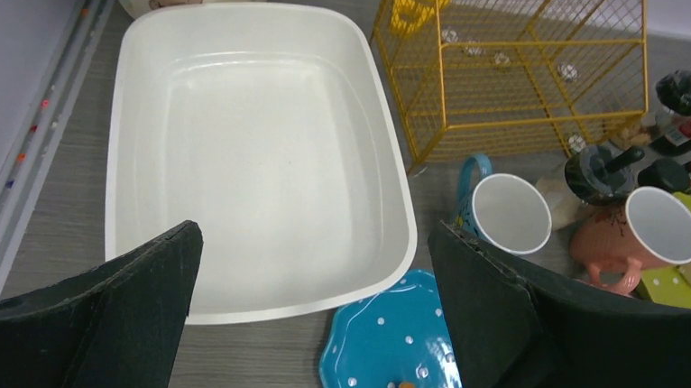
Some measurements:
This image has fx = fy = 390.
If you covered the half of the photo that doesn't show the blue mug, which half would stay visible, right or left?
Right.

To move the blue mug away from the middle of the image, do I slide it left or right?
Right.

